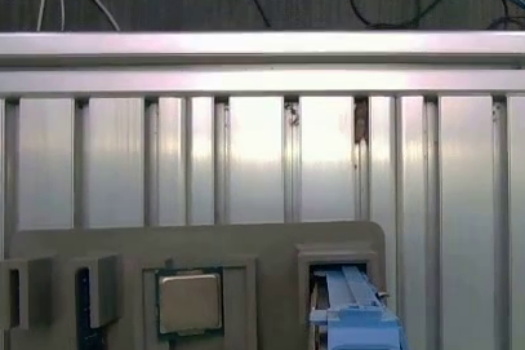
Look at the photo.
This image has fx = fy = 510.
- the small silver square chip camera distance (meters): 0.27
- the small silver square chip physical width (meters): 0.03
